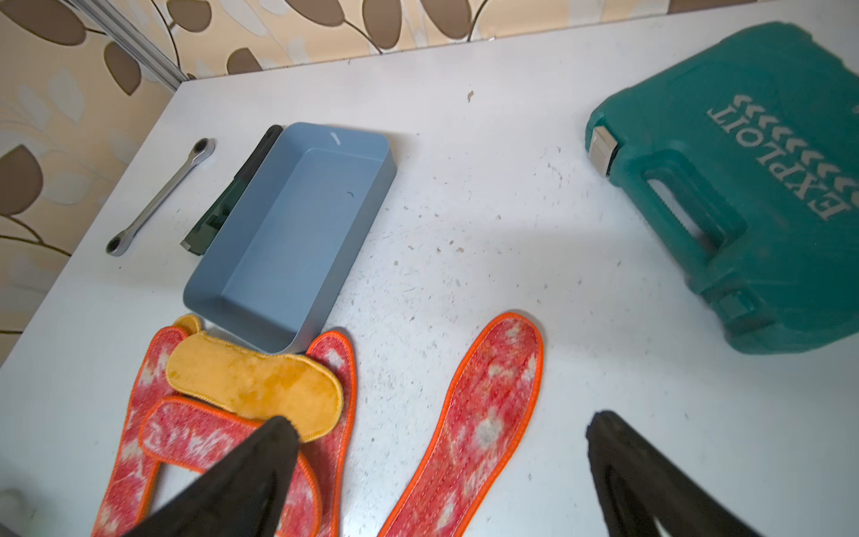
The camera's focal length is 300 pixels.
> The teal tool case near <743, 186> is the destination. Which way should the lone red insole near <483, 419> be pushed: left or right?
Right
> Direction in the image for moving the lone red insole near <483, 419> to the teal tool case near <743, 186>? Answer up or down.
Up
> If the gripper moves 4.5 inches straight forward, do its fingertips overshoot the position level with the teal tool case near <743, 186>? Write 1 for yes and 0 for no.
0
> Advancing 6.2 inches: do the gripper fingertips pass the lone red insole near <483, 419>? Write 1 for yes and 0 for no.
1
